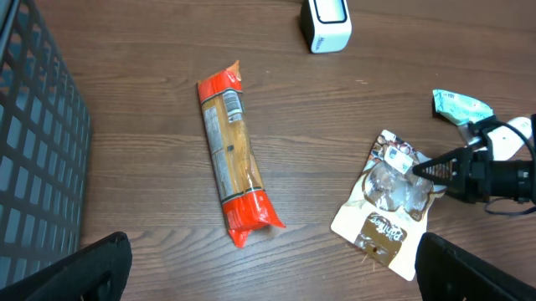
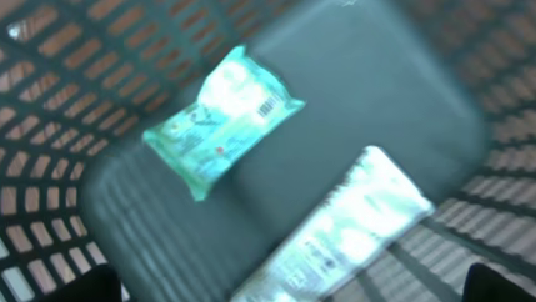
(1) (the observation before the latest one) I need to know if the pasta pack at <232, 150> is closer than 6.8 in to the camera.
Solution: No.
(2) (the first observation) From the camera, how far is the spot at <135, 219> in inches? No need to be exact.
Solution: 16 in.
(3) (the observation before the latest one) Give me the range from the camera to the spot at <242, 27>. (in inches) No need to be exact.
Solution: 24 in.
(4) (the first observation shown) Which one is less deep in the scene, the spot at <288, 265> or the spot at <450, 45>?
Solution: The spot at <288, 265>.
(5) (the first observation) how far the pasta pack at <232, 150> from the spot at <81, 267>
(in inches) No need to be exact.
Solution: 14 in.
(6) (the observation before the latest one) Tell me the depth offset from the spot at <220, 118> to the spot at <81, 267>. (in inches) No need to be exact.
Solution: -15 in.
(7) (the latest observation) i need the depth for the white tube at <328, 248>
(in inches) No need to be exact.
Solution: 14 in.
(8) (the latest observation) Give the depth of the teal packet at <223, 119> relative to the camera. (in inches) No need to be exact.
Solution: 14 in.
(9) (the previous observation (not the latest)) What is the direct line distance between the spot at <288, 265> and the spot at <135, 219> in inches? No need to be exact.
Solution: 10 in.
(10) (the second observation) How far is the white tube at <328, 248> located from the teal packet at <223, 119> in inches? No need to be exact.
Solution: 6 in.
